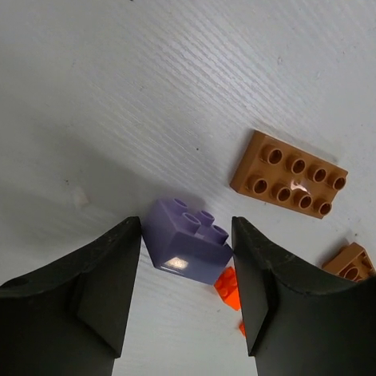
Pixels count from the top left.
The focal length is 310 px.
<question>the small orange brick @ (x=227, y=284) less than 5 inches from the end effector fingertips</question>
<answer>Yes.</answer>
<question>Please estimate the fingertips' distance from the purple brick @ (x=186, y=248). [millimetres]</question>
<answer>24 millimetres.</answer>
